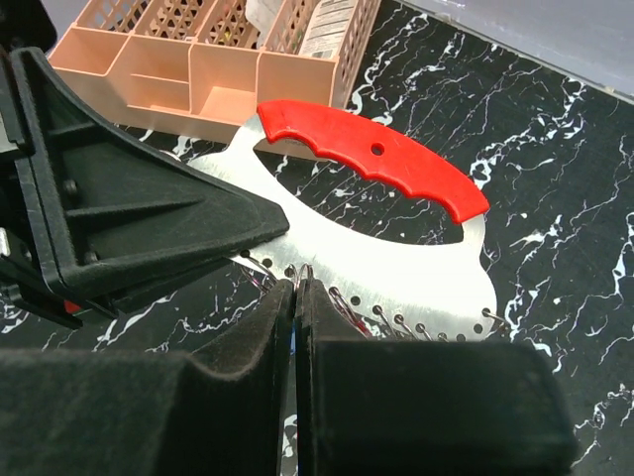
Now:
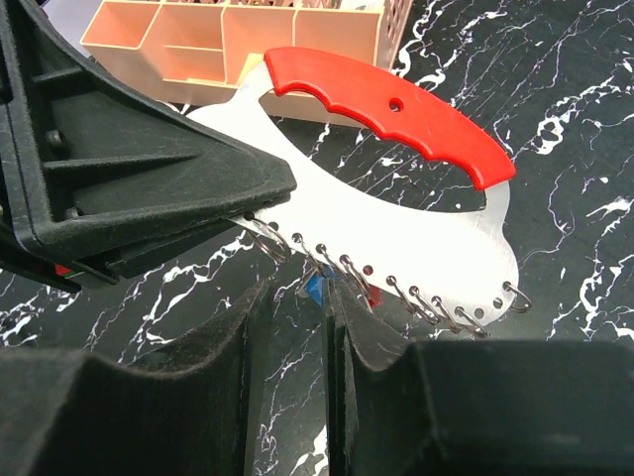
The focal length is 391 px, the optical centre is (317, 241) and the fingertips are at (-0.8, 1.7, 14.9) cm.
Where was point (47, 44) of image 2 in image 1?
[59, 100]
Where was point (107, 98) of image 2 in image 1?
[115, 149]
